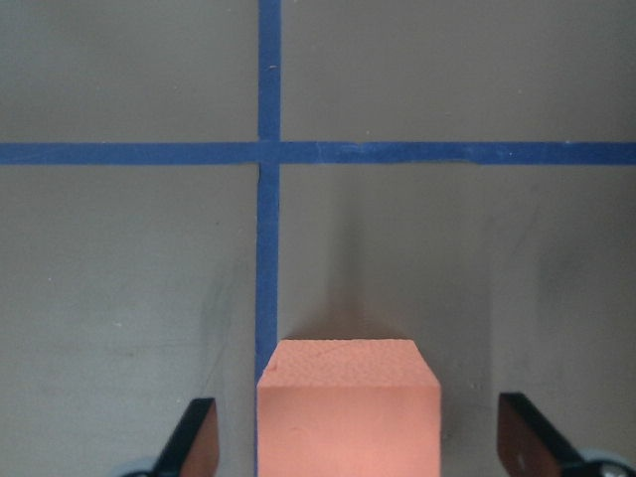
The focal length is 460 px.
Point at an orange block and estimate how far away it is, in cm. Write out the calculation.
Pixel: (350, 406)
Endpoints: (257, 408), (439, 408)
Span in pixels = 439 − 257 = 182 px
Physical span ≈ 5.9 cm
Distance from the camera = focal length × physical span ÷ span in pixels = 460 × 5.9 ÷ 182 = 14.9 cm
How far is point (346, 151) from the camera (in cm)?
20.1
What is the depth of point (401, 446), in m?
0.149
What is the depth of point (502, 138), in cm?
19.7
